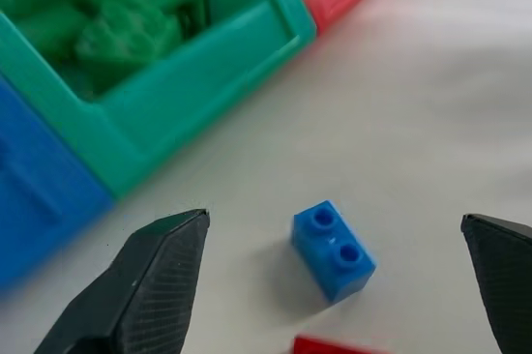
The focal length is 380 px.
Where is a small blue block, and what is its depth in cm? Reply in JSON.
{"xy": [342, 266], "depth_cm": 13.6}
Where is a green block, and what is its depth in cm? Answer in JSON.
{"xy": [132, 35], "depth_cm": 16.3}
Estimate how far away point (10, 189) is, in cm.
11.1
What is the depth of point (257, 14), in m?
0.171
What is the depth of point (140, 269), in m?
0.066
